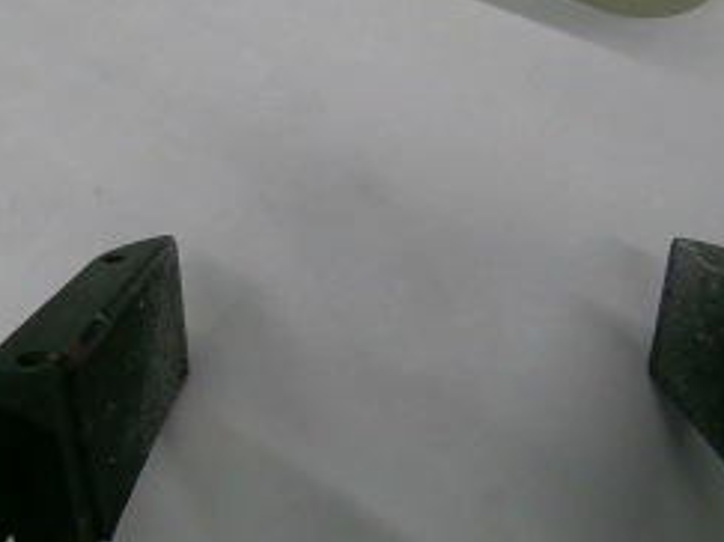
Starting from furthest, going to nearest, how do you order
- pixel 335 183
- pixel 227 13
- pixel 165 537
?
pixel 227 13, pixel 335 183, pixel 165 537

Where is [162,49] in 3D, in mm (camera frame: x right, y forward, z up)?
(-42, 134, 46)

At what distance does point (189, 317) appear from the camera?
10.7cm

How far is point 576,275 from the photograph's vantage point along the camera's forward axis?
4.34 inches

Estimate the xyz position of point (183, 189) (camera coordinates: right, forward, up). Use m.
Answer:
(-0.033, 0.119, 0.015)

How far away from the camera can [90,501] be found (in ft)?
0.215

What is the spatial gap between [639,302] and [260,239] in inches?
2.57

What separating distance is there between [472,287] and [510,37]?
6.0cm

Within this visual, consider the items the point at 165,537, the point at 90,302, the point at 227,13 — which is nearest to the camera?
the point at 90,302

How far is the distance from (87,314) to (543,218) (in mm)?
78

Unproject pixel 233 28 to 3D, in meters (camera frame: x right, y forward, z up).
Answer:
(-0.027, 0.137, 0.052)

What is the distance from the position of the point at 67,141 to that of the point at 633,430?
11.2 centimetres

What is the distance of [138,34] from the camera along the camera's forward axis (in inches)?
5.36

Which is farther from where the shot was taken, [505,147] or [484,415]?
[505,147]

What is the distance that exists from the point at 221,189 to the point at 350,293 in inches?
1.25

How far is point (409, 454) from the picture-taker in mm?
97

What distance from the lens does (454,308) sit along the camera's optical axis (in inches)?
4.24

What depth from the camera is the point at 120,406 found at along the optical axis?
0.233ft

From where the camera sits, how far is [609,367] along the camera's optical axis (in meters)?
0.103

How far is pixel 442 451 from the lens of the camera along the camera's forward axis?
0.097 m

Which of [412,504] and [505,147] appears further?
[505,147]

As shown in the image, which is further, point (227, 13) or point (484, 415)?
point (227, 13)
